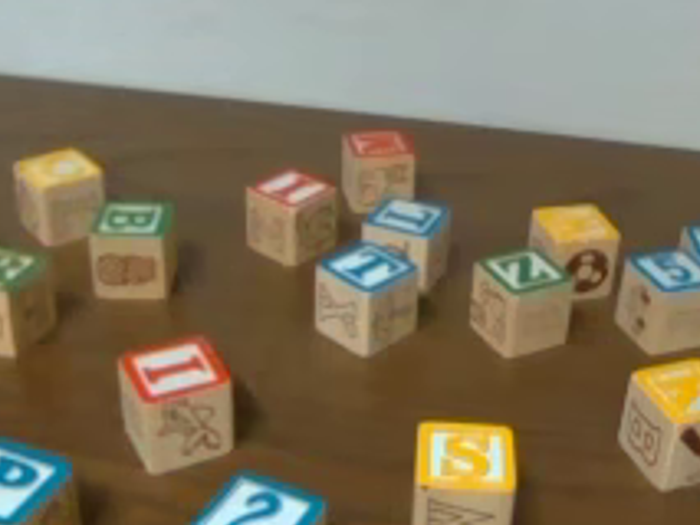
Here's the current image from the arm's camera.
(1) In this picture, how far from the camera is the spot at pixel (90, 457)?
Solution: 36.4 cm.
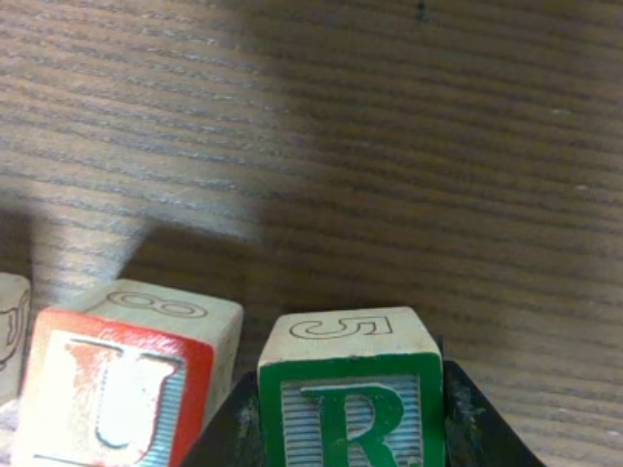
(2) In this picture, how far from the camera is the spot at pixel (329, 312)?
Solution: 11.0 cm.
